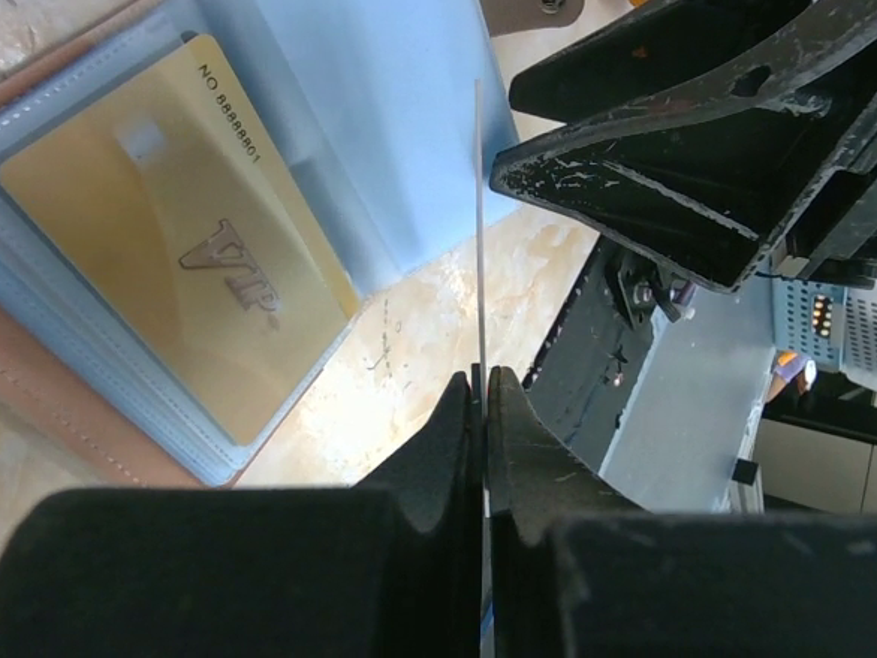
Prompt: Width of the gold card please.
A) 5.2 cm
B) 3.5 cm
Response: A

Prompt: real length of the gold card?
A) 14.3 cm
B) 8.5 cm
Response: B

